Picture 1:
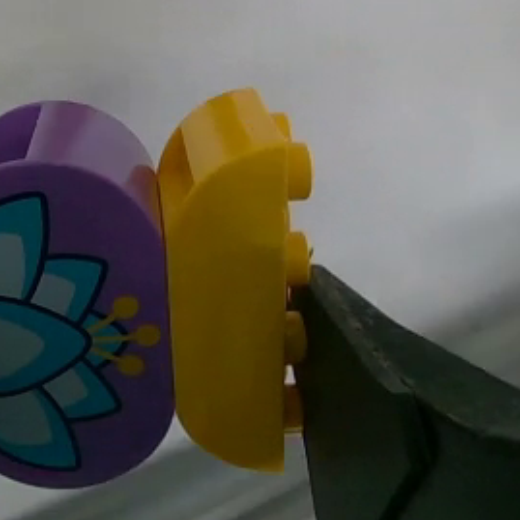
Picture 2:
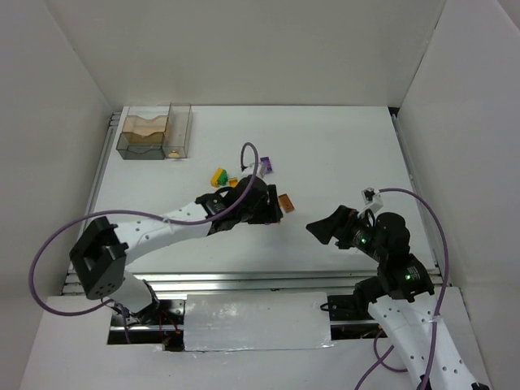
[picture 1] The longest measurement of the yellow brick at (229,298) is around 2.5 in.
